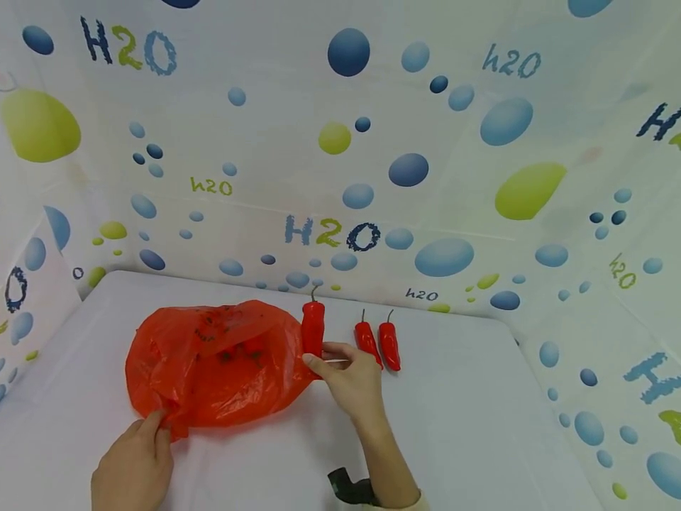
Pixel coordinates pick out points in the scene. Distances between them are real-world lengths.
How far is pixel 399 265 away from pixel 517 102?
397mm

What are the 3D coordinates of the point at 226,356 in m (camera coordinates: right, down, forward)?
(-0.215, 0.210, 0.623)

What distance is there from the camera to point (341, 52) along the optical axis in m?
0.464

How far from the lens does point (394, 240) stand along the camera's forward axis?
0.729 meters

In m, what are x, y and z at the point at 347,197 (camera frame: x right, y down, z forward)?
(0.013, -0.120, 0.639)

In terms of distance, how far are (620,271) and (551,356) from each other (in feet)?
0.800

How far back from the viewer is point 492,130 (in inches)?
22.00

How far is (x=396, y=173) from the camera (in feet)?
1.989

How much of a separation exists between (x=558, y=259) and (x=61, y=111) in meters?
1.001

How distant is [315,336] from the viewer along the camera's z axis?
51.7 centimetres

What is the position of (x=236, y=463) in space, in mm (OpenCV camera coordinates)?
(-161, 357, 515)

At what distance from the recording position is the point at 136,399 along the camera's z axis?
1.706 feet

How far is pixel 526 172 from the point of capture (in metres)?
0.616

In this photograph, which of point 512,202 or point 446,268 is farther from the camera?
point 446,268

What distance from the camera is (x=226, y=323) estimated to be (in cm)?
59.6

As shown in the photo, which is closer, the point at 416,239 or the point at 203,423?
the point at 203,423

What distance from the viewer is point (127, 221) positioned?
2.290 ft

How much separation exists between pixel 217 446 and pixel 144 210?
503mm

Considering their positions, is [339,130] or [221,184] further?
[221,184]

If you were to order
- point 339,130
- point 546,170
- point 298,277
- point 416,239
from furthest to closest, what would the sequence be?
1. point 298,277
2. point 416,239
3. point 546,170
4. point 339,130

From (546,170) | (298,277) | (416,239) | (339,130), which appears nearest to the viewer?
(339,130)

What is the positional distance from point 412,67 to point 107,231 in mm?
705

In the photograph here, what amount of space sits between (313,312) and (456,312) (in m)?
0.528
